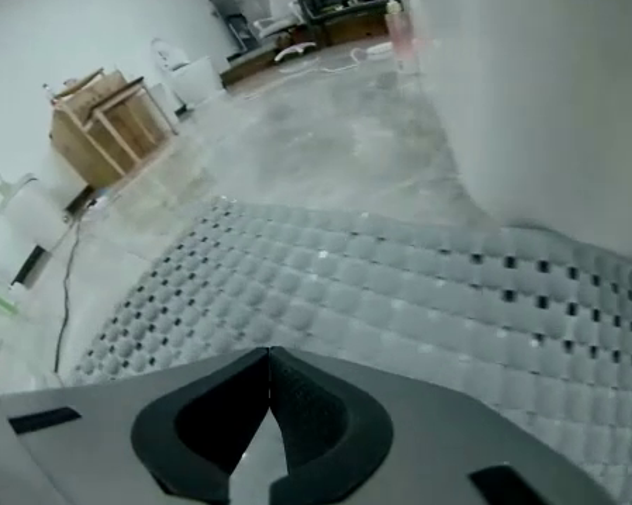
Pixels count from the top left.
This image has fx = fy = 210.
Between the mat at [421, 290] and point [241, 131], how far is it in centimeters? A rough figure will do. 66 centimeters
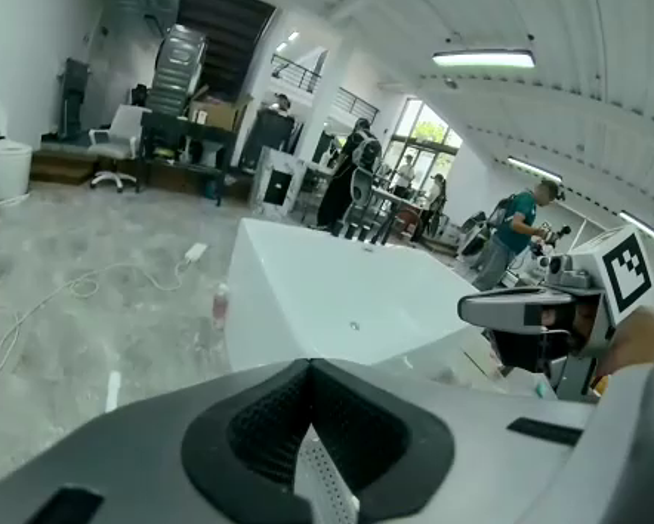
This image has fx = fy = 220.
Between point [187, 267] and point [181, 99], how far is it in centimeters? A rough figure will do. 240 centimeters
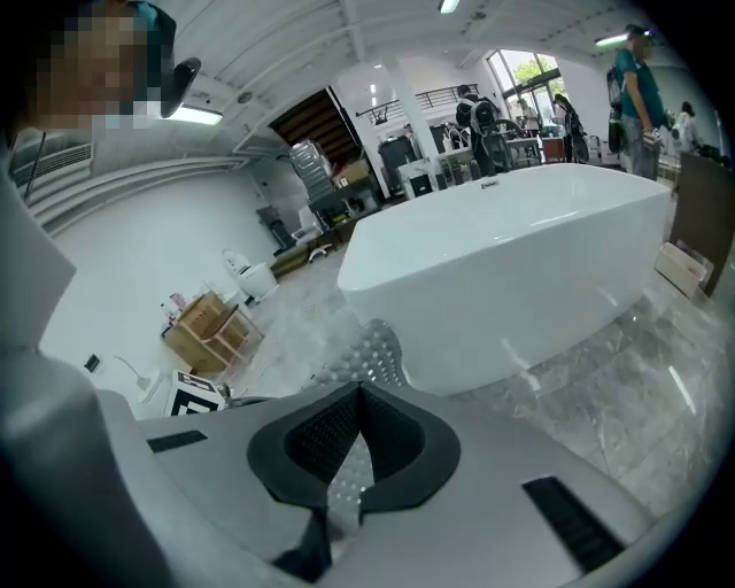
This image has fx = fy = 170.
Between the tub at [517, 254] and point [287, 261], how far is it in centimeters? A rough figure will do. 371 centimeters
